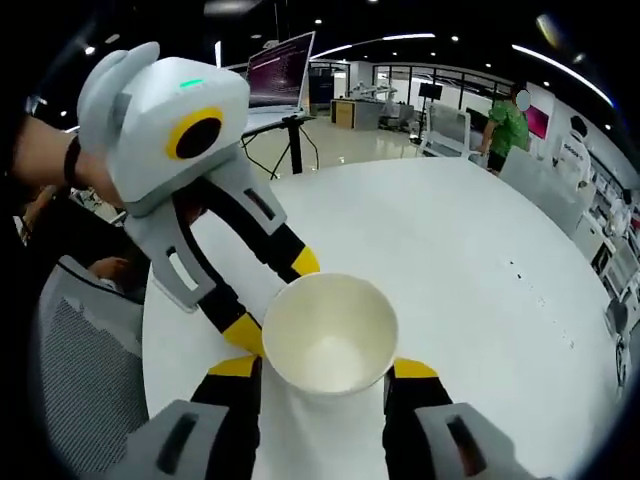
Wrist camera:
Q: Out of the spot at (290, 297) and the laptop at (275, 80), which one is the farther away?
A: The laptop at (275, 80).
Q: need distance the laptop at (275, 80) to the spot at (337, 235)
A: 18.5 inches.
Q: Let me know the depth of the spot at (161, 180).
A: 2.8 inches.
